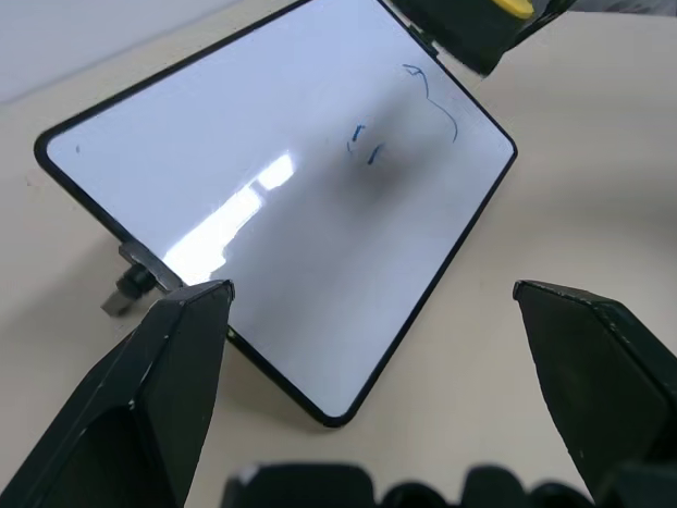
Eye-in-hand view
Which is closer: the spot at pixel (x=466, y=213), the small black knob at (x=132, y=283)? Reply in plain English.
Of the spot at pixel (x=466, y=213) and the small black knob at (x=132, y=283), the lower depth value goes to the small black knob at (x=132, y=283).
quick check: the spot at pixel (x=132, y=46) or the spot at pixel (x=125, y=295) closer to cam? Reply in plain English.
Between the spot at pixel (x=132, y=46) and the spot at pixel (x=125, y=295), the one closer to the camera is the spot at pixel (x=125, y=295).
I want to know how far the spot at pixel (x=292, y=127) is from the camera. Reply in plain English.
The spot at pixel (x=292, y=127) is at a depth of 25 centimetres.
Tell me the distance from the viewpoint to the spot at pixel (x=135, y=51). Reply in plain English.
The spot at pixel (x=135, y=51) lies at roughly 52 centimetres from the camera.
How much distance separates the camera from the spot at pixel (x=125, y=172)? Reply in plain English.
From the look of it, the spot at pixel (x=125, y=172) is 19 centimetres from the camera.
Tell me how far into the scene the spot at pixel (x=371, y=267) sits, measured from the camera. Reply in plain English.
The spot at pixel (x=371, y=267) has a depth from the camera of 24 centimetres.
